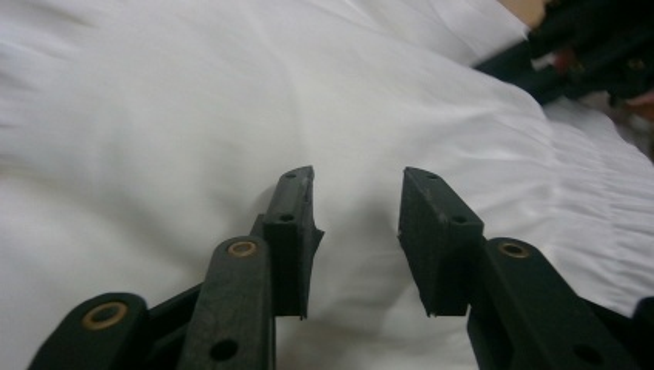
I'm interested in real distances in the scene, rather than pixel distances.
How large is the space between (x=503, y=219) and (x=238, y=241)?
15.0 cm

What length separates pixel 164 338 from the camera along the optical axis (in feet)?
0.204

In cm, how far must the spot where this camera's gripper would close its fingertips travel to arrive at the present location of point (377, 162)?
7.1

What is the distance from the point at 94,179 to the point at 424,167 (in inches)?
6.18

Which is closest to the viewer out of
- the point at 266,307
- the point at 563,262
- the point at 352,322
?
the point at 266,307

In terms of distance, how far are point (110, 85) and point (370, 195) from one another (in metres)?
0.136

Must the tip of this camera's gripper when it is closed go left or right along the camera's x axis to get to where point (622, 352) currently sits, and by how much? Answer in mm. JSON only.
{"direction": "right", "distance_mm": 37}

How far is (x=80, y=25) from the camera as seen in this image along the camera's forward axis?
17.5cm

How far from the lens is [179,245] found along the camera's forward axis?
0.438 ft

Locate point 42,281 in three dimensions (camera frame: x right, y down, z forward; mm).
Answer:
(-100, 34, 117)

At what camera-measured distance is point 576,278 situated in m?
0.166

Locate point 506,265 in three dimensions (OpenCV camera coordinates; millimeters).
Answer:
(35, 16, 65)

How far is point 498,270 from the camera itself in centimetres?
6.4

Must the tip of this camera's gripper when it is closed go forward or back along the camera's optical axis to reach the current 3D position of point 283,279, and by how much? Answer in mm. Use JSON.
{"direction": "back", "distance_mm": 26}

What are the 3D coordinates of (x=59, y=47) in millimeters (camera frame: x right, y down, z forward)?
(-134, -69, 166)

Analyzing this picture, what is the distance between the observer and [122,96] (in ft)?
0.519

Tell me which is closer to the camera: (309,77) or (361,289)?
(361,289)

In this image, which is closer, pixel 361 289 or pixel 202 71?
pixel 361 289

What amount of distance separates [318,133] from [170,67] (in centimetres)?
8.4

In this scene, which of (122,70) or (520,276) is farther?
(122,70)

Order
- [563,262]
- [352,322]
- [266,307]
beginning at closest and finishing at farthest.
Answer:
[266,307] → [352,322] → [563,262]

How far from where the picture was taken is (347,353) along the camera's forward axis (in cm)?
13.4

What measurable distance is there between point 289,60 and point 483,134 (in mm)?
124

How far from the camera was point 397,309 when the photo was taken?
0.139 m

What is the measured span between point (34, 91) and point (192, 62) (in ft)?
0.232

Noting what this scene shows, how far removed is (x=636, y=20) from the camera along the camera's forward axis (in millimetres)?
160

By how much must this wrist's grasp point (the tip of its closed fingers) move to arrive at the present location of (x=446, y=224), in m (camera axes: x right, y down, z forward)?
(0.022, 0.013, -0.032)
